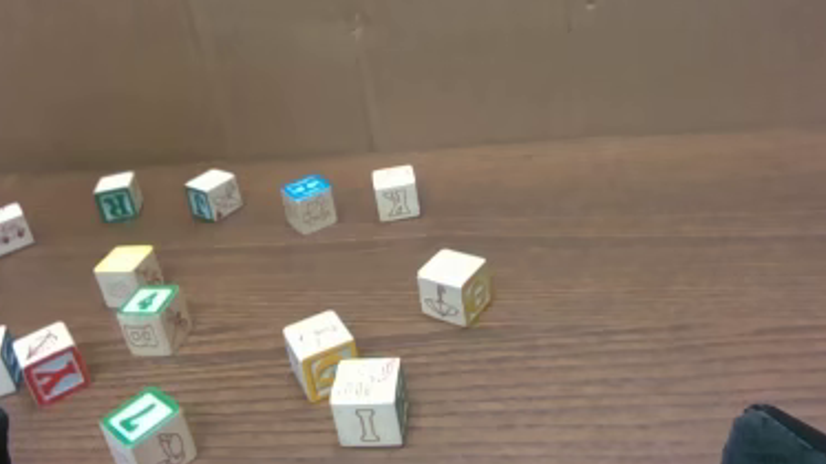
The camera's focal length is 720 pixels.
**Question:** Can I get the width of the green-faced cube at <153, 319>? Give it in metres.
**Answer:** 0.042

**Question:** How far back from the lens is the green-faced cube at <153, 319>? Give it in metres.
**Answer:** 0.417

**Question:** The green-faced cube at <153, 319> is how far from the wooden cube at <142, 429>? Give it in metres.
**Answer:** 0.097

